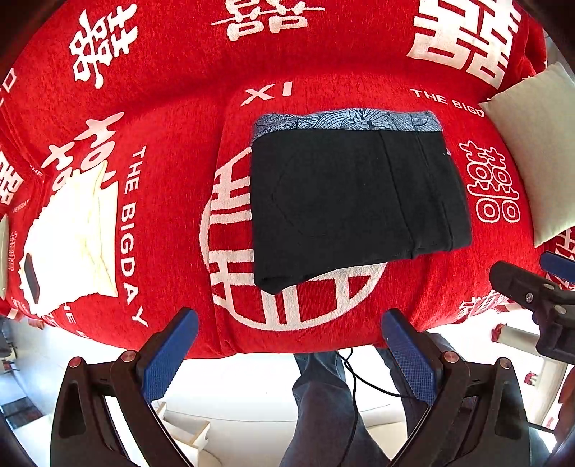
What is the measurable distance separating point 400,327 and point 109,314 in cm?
44.3

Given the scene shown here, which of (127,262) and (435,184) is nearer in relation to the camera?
(435,184)

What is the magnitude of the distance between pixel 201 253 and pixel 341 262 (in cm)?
21.2

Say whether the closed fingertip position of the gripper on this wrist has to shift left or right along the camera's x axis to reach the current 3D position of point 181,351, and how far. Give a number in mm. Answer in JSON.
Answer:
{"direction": "left", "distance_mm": 51}

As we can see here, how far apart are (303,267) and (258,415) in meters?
1.116

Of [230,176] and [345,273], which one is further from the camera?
[230,176]

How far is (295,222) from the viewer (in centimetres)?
15.6

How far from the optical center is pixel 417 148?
0.153 metres

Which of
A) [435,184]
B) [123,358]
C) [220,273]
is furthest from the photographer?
[220,273]

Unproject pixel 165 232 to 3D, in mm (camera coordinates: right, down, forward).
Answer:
(-183, -18, 298)

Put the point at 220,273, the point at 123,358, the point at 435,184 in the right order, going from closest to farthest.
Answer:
the point at 123,358
the point at 435,184
the point at 220,273

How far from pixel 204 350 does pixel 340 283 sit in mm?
256

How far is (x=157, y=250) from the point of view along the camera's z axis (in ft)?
0.961

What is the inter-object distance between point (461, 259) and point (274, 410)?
1082 mm

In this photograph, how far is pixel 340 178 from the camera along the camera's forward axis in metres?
0.158

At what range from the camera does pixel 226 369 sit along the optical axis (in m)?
0.881

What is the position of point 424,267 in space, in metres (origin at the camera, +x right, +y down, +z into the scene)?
(0.129, 0.021, 0.179)

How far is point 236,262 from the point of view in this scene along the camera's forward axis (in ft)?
0.903

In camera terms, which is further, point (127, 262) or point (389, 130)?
point (127, 262)

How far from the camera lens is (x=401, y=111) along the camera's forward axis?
0.311 meters

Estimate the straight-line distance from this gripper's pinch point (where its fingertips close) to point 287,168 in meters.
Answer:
0.099

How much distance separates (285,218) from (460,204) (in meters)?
0.148

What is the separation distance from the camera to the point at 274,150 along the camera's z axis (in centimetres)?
17.0

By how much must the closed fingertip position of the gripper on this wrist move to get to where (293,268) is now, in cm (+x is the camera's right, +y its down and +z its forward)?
(0.5, -1.8, 2.2)

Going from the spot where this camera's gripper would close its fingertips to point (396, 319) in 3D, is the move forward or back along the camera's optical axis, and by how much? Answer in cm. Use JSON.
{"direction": "back", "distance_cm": 3.9}

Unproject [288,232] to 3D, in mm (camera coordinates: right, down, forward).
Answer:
(1, -9, 156)

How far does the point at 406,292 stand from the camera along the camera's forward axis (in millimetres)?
182
